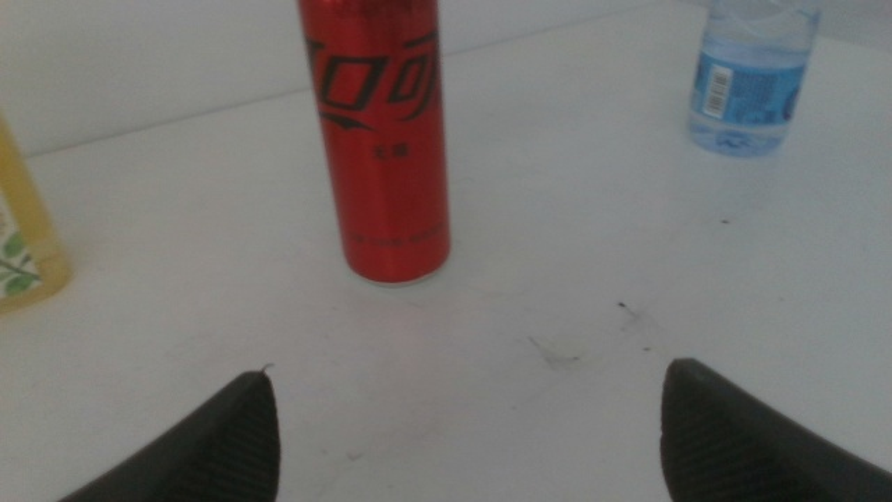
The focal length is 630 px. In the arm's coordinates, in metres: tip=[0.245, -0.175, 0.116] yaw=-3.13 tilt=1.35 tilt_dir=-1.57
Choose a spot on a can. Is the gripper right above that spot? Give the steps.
Can: pixel (379, 154)
Where the gripper would land: below the image
Error right in the image ≈ -0.031 m
Error up in the image ≈ 0.168 m
Image right, in the arm's axes = (cos(yaw), sin(yaw)) = (cos(-3.13), sin(-3.13)) = (-1.000, -0.012)
Image up, in the arm's axes = (-sin(yaw), cos(yaw)) = (0.012, -1.000)
Move = error right * image right + error up * image up = -0.031 * (-1.000, -0.012) + 0.168 * (0.012, -1.000) = (0.033, -0.168) m
Goal = tip + move = (0.245, -0.175) + (0.033, -0.168) = (0.278, -0.343) m
Distance to move = sqrt(0.033^2 + (-0.168)^2) = 0.171 m
Lined up (within 0.02 m)? 0.171 >= 0.02, so no
